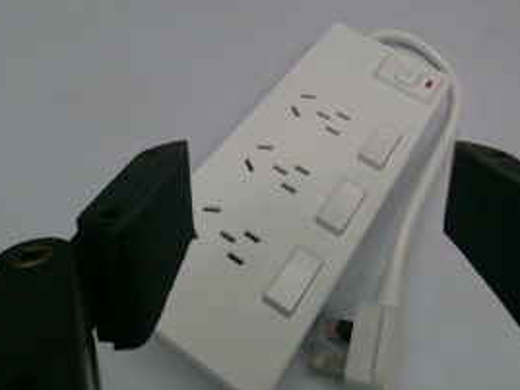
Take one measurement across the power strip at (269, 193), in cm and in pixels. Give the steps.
True size ≈ 8.4 cm
Endpoints: (210, 159), (357, 245)
Apparent size = √((357 − 210)² + (245 − 159)²) = 170 px
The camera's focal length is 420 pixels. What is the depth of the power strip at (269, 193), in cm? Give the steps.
Depth = focal length × true size ÷ apparent size = 420 × 8.4 ÷ 170 = 20.8 cm
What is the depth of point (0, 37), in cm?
27.3
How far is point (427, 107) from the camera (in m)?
0.244
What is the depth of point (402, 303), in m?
0.206
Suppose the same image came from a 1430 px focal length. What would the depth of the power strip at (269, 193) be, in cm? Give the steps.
Depth = focal length × true size ÷ apparent size = 1430 × 8.4 ÷ 170 = 70.7 cm
